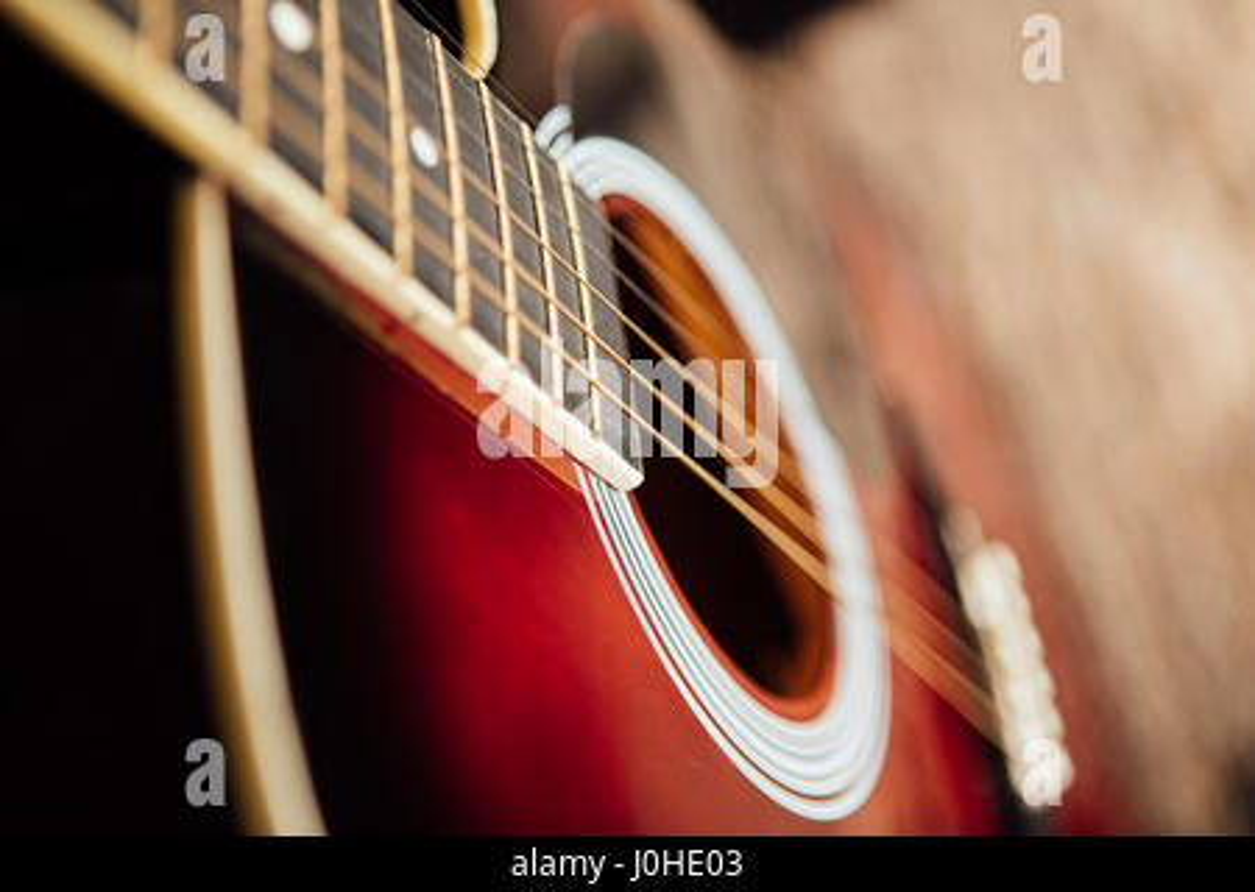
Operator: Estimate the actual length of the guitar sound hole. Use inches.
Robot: It measures roughly 3.7 inches.
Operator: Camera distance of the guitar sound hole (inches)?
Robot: I'd estimate 9.1 inches.
